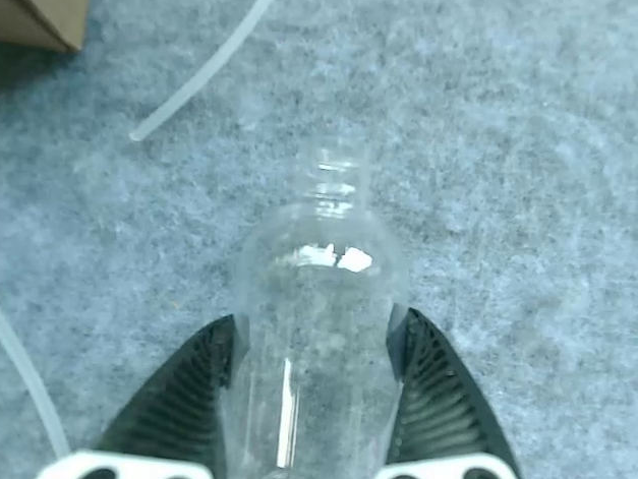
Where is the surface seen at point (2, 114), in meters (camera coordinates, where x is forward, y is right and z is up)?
(0.141, -0.095, 0.038)

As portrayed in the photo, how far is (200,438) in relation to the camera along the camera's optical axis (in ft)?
0.295

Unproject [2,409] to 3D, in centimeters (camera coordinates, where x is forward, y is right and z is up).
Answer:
(14.2, -9.6, -5.2)

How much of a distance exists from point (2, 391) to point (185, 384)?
0.081m

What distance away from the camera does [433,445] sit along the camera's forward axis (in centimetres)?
8.4

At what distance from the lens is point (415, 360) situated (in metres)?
0.106

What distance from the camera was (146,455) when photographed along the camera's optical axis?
81mm

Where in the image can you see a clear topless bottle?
[321,268]

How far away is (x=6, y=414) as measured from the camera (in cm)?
14.2

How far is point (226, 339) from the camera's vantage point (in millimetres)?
118

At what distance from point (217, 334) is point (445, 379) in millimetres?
57

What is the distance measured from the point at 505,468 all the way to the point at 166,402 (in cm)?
6.4

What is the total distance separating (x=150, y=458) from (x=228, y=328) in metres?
0.043

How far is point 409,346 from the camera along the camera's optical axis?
11.4cm

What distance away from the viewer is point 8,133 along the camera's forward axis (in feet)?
0.464
